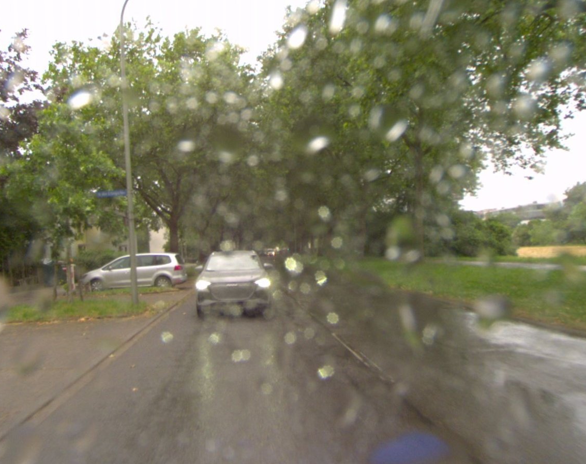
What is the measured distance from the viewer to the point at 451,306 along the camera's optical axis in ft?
42.5

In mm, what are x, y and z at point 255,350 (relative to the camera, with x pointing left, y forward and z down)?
(696, 7980, 2045)

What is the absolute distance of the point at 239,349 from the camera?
8.13 m

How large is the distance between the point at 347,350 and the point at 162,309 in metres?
7.34

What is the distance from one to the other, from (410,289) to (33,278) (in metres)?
19.0

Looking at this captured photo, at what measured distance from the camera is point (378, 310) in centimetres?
1275

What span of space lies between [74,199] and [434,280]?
12.8 m

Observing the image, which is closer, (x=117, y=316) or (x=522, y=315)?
(x=522, y=315)

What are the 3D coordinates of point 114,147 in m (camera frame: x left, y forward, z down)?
(9.86, 25.02, -4.60)

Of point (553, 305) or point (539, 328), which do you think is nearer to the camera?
point (539, 328)

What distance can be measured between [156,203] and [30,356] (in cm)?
2995

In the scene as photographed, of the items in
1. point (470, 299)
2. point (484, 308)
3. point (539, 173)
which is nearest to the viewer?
point (484, 308)

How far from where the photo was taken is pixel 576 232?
8479cm

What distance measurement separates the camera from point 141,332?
9.76 meters

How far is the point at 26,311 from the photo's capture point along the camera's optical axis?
12.9 meters

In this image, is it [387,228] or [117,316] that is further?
[387,228]

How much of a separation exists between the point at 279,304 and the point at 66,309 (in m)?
6.21

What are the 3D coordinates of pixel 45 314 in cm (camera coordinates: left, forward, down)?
(653, 1161, 216)

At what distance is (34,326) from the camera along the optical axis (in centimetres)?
1093

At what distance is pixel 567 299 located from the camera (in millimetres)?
11717

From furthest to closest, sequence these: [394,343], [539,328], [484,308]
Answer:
[484,308] > [539,328] > [394,343]

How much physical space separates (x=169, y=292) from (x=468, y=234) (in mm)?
36512

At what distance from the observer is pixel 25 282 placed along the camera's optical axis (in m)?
22.5
